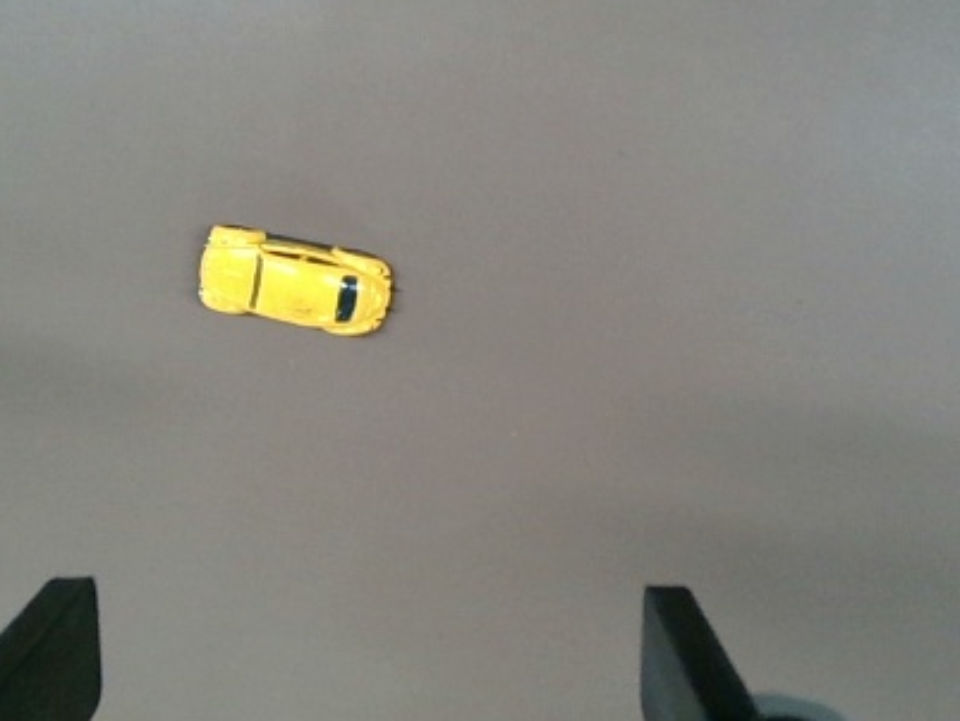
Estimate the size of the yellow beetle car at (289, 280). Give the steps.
Real span ≈ 10.3 cm
Endpoints: (202, 263), (388, 300)
Span in the image = √((388 − 202)² + (300 − 263)²) = 190 px
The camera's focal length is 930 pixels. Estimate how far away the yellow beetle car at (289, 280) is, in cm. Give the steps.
Depth = focal length × real span / span in the image = 930 × 10.3 / 190 = 50.4 cm
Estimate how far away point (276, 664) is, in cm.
56.7
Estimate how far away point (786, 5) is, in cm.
49.2
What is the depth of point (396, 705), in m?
0.56
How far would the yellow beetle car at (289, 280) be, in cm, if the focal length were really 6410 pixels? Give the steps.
Depth = focal length × real span / span in the image = 6410 × 10.3 / 190 = 347.5 cm
